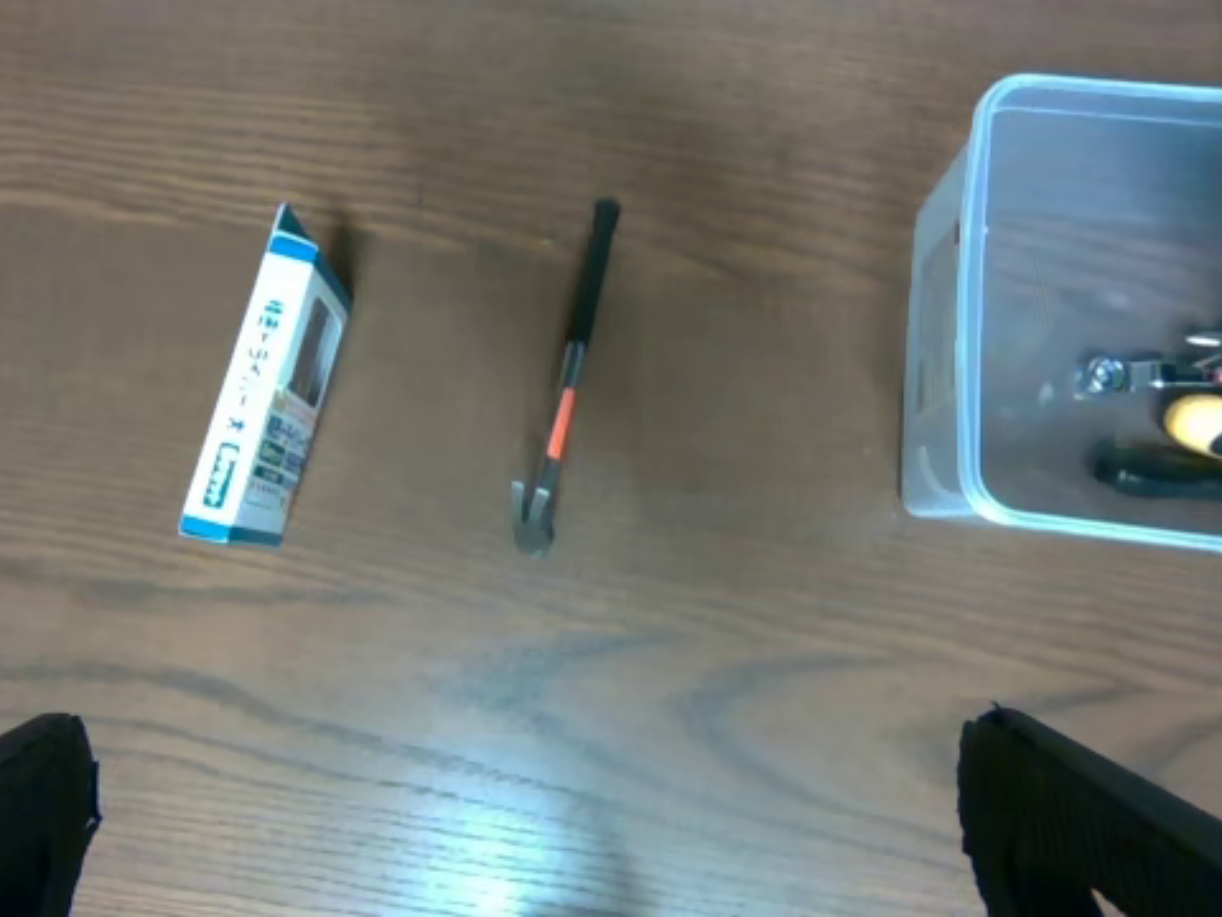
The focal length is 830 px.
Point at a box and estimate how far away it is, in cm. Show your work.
Position in the image: (271, 403)
Opposite edges: (227, 540), (318, 248)
Size in pixels = √((318 - 227)² + (540 - 248)²) = 306 px
Actual size ≈ 13.0 cm
Depth = focal length × actual size / size in pixels = 830 × 13.0 / 306 = 35.3 cm
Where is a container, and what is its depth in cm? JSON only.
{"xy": [1095, 250], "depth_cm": 41.9}
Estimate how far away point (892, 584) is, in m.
0.399
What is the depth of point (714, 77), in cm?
44.7
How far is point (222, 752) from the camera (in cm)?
39.8
